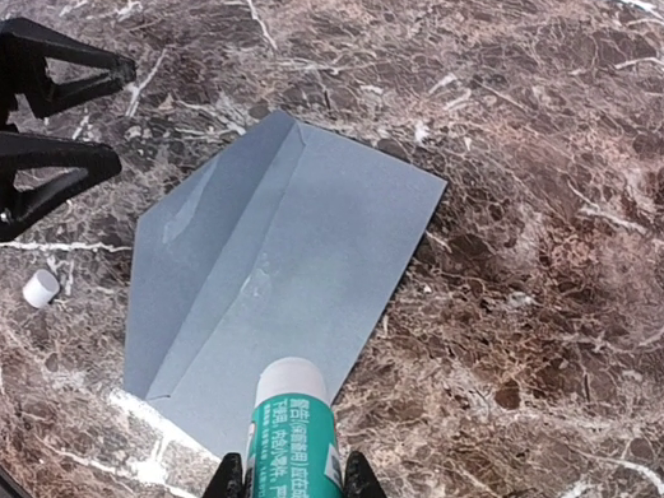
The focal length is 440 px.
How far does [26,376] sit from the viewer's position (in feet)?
0.971

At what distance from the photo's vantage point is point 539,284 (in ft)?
0.779

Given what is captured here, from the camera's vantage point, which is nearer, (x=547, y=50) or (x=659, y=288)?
(x=659, y=288)

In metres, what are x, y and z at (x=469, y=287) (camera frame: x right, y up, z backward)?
(0.080, -0.022, -0.246)

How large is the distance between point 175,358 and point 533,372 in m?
0.224

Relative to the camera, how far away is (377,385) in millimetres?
244

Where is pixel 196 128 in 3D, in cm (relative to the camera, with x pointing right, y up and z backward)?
(-10.0, 9.1, -30.8)

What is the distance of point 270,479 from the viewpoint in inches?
3.05

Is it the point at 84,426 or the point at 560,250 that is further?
the point at 84,426

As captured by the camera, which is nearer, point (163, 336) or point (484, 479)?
point (484, 479)

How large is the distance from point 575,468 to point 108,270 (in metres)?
0.343

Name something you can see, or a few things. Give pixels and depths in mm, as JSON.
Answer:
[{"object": "green-labelled glue stick", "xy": [293, 454], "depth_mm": 84}]

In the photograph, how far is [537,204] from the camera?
24.7 cm

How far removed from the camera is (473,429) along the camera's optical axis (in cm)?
22.8

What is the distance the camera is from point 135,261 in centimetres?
25.5

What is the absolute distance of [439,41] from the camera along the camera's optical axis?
0.929 ft

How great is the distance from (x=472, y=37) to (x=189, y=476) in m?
0.361

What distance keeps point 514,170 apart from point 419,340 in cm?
11.9
